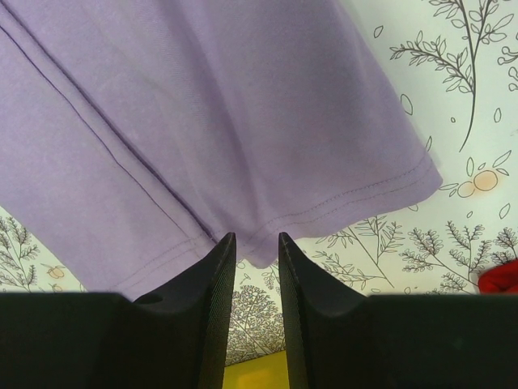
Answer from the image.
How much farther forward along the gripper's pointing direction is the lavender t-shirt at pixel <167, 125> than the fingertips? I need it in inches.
Close to 2.3 in.
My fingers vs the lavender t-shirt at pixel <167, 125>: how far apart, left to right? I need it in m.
0.048 m left.
